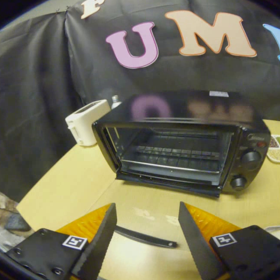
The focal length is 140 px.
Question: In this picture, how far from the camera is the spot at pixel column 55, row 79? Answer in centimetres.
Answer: about 68.4 cm

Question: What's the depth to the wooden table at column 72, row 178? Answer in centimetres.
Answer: about 44.1 cm

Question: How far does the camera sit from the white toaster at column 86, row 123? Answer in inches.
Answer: about 21.3 in

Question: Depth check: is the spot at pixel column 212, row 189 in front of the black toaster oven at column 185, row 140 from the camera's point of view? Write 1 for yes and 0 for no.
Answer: 1

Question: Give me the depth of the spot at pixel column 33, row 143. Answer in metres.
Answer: about 0.639 m

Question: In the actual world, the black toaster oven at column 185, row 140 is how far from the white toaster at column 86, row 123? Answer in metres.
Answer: about 0.386 m

